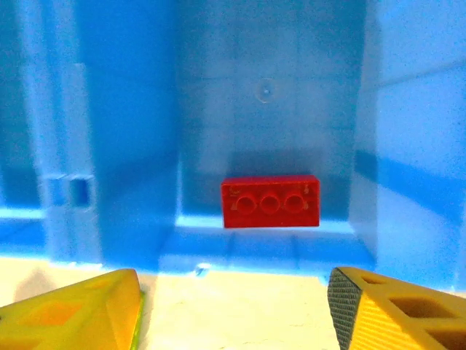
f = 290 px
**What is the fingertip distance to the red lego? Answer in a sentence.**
The gap is 10.2 cm.

